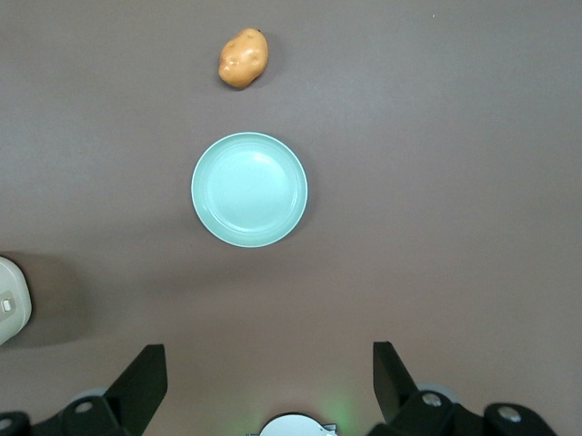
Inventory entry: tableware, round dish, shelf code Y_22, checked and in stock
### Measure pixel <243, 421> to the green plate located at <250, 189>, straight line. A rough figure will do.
48cm

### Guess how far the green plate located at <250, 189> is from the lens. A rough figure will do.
61cm

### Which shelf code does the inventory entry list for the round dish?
Y_22

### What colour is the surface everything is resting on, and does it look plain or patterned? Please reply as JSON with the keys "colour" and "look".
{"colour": "grey", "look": "plain"}

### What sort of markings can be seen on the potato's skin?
small darker spots

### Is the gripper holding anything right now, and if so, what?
no, nothing

